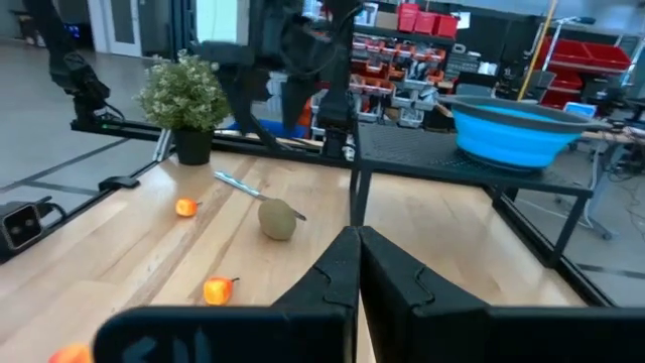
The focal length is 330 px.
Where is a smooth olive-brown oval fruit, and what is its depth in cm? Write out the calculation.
Position in the image: (276, 216)
Edges: (277, 199), (277, 239)
Apparent size = 239 - 199 = 40 px
Actual size ~ 5.9 cm
Distance from the camera = focal length * actual size / apparent size = 330 * 5.9 / 40 = 48.7 cm
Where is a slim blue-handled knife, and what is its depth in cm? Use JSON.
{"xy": [225, 176], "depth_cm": 63.2}
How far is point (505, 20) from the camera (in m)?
4.134
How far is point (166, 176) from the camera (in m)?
0.618
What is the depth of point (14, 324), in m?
0.304
